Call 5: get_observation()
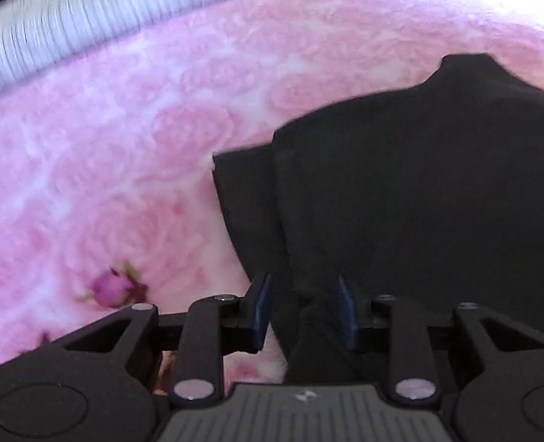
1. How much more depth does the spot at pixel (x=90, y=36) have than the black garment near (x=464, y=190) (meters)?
0.411 m
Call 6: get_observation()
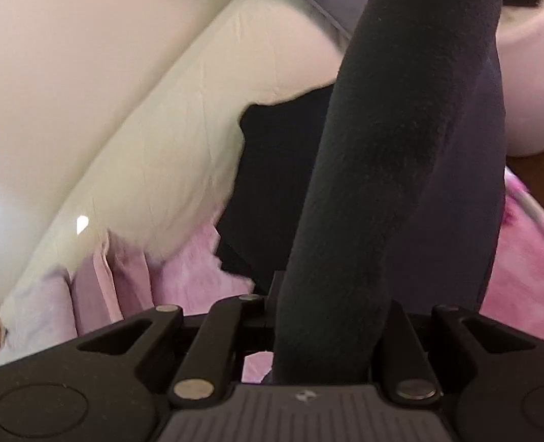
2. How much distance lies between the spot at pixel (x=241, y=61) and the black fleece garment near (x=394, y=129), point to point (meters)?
0.733 m
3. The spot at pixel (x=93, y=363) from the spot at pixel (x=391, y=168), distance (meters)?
0.077 m
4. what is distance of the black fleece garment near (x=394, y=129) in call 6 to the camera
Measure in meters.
0.080 m
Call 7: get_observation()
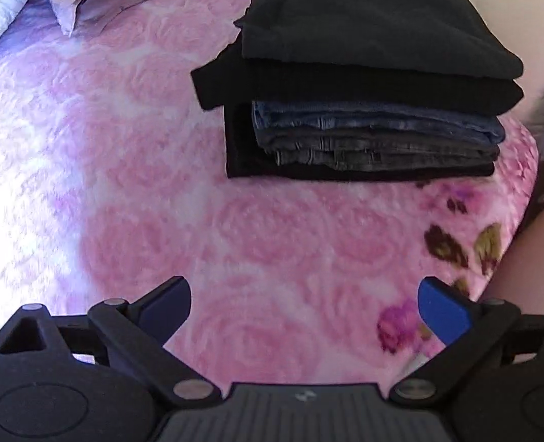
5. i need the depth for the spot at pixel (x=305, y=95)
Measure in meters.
0.352 m
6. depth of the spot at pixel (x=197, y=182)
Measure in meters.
0.439 m
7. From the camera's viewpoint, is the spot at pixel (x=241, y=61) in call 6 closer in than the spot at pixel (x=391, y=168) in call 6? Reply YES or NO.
NO
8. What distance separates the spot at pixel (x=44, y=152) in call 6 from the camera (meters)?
0.932 m
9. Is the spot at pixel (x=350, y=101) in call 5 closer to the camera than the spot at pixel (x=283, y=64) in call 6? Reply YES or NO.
YES
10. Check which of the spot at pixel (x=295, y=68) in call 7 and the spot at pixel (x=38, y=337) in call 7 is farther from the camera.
the spot at pixel (x=295, y=68) in call 7
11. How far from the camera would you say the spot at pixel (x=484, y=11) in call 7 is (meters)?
0.476 m
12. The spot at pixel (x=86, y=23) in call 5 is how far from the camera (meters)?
0.598 m
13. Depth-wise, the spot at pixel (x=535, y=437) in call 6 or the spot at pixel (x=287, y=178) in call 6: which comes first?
the spot at pixel (x=535, y=437) in call 6
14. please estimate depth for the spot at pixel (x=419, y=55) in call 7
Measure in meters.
0.336 m
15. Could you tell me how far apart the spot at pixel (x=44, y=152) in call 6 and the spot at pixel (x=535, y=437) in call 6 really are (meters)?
1.154 m
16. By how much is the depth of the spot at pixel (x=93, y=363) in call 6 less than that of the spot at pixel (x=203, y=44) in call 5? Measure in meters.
0.466 m
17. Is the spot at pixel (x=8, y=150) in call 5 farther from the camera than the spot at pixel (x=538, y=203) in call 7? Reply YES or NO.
NO
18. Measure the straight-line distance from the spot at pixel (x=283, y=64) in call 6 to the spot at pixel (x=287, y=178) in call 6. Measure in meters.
0.323 m
